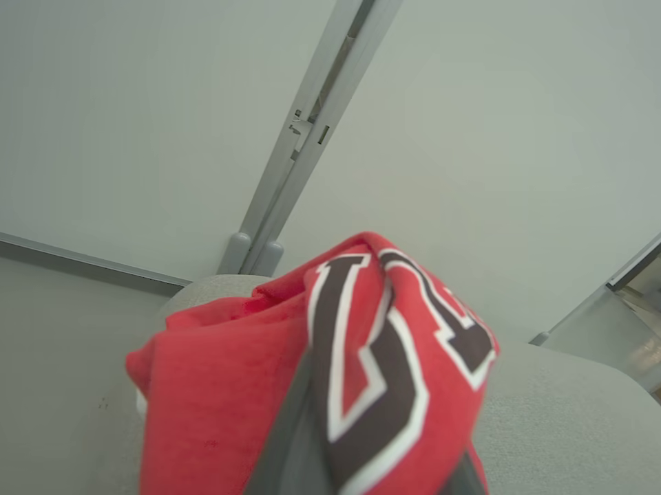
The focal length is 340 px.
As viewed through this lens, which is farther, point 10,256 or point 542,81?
point 10,256

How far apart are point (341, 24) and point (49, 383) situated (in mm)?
721

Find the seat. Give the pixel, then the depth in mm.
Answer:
(572, 412), 514 mm

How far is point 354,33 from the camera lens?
20.50 inches

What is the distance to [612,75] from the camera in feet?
1.954

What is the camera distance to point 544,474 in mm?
371

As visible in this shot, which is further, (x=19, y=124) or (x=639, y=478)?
(x=19, y=124)

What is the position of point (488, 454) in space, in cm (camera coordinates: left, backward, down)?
(-17.2, -35.6, 22.7)

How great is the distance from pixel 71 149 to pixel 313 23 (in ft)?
1.427

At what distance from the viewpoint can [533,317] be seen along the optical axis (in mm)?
1034

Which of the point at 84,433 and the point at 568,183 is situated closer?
the point at 84,433

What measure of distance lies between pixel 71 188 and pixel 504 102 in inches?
30.92

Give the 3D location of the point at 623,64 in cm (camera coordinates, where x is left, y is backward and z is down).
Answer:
(-55.1, -58.4, -34.6)

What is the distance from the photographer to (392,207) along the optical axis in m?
0.716

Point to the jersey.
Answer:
(338, 372)

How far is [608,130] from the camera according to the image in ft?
2.182

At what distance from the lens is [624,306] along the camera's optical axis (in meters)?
3.620

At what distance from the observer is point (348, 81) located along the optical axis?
559 millimetres

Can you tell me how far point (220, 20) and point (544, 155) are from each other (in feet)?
2.144
